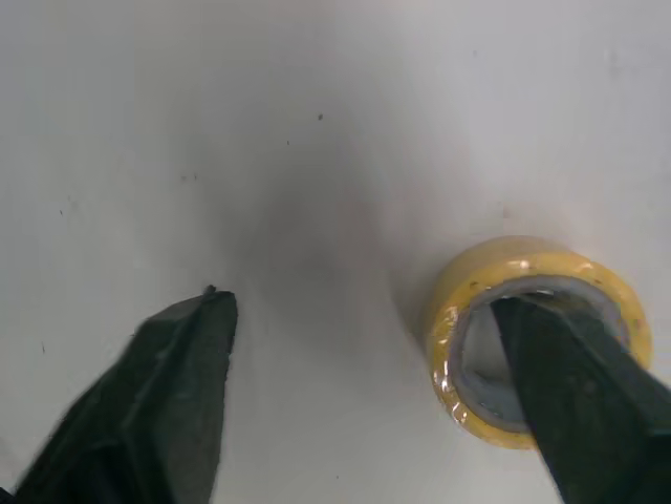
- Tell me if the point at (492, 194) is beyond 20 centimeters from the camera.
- No
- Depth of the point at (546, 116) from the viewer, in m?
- 0.095 meters or so.
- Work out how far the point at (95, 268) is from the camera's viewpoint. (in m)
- 0.111 meters, roughly.
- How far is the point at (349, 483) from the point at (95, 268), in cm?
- roughly 9.2 centimeters
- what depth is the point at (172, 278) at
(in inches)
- Around 4.3 inches.
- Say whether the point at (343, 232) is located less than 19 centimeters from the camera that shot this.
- Yes
